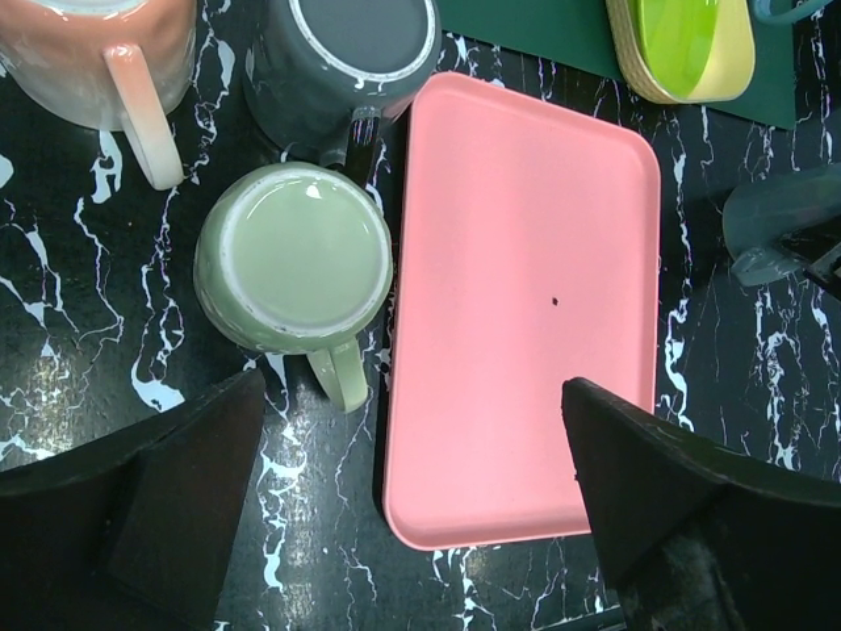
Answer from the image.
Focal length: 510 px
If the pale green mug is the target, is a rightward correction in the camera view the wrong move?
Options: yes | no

yes

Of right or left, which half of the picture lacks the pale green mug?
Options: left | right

right

